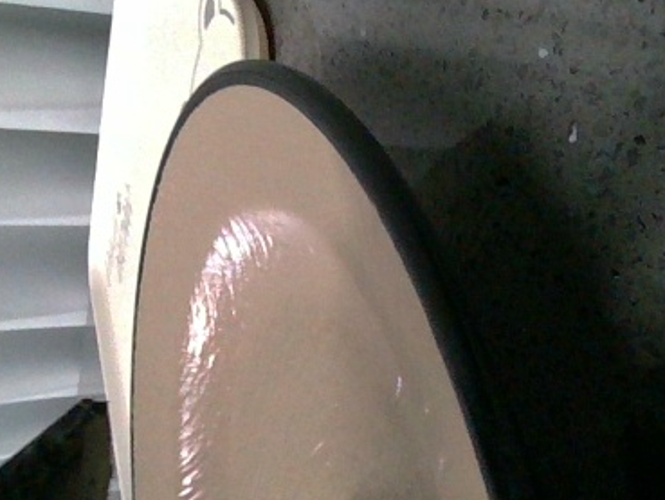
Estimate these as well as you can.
Point column 81, row 74 lies at roughly five hundred sixty-one millimetres from the camera.
Point column 523, row 313 sits one hundred forty-five millimetres from the camera.
The range from the camera to point column 393, row 233 is ninety-two millimetres.
Seen from the camera, point column 146, row 399 lies at a depth of two hundred fifty-six millimetres.
